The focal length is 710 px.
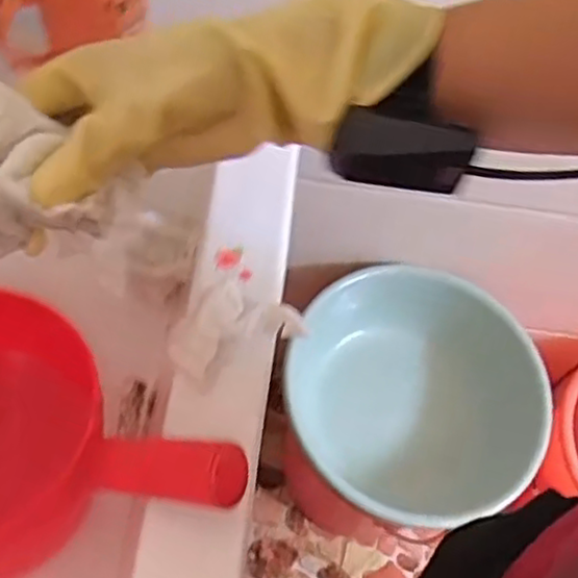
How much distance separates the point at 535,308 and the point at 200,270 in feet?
2.666

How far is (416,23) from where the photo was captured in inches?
13.65

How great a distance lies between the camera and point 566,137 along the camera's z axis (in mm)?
379

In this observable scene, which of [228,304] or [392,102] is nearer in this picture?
[392,102]

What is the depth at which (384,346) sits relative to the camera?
1132 millimetres

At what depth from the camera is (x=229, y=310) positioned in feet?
1.531

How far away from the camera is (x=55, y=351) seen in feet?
1.803

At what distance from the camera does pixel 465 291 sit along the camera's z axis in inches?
42.61

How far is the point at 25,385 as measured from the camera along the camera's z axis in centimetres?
53.1

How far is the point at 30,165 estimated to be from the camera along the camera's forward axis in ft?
1.008

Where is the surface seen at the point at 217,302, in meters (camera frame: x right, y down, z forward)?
(-0.048, 0.009, 0.465)

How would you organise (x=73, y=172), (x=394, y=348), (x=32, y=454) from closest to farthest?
1. (x=73, y=172)
2. (x=32, y=454)
3. (x=394, y=348)

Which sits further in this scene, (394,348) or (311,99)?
(394,348)

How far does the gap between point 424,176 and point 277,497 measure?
1.035 meters

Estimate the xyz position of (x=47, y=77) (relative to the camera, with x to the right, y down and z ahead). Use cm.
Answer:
(-11.5, -10.1, 33.2)

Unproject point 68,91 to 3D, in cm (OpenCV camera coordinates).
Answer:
(-10.6, -9.5, 33.6)

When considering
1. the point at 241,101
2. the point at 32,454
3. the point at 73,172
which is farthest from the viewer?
the point at 32,454

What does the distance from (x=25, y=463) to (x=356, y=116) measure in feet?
1.153

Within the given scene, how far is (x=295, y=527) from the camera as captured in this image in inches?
49.81

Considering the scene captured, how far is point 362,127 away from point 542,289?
88.2 centimetres

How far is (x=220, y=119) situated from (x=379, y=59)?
0.082 m

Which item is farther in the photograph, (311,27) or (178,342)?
(178,342)

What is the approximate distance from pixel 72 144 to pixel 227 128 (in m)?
0.082
